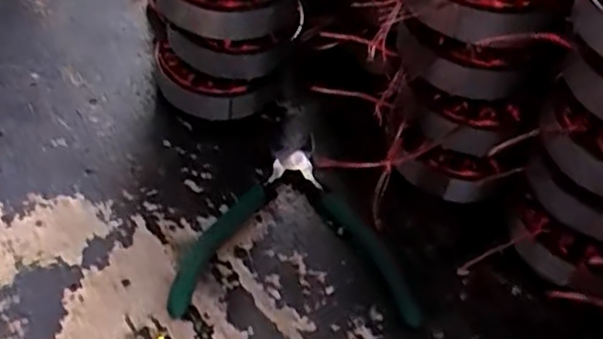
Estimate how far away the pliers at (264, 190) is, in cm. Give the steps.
Opposite edges: (166, 307), (420, 307)
True span across the view ≈ 15.4 cm
Span in pixels = 420 − 166 = 254 px
Focal length ≈ 710 px
Distance from the camera = focal length × true span ÷ span in pixels = 710 × 15.4 ÷ 254 = 43.0 cm
